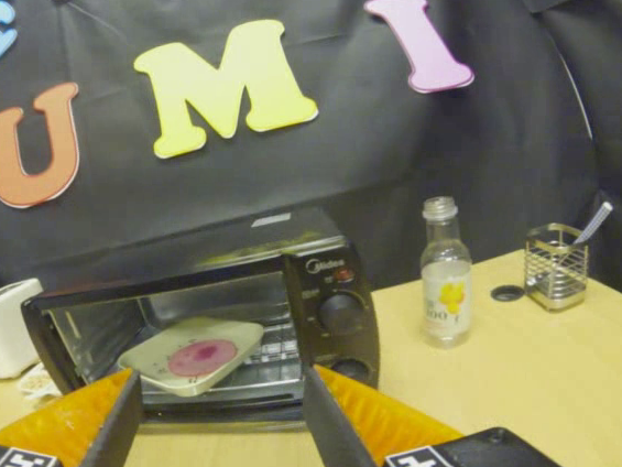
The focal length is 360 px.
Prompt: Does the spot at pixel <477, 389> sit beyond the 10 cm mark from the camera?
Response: yes

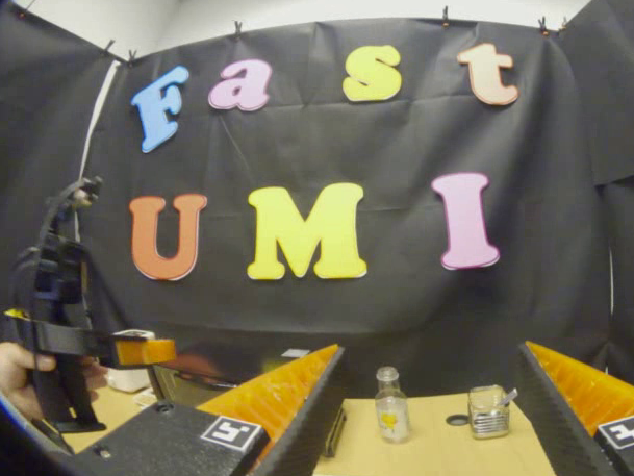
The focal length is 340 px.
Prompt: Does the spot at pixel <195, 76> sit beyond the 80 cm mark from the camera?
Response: yes

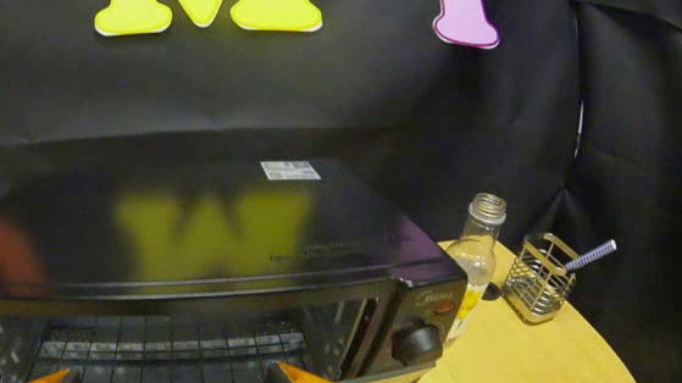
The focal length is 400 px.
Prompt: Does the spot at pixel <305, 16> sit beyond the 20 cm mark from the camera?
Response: yes

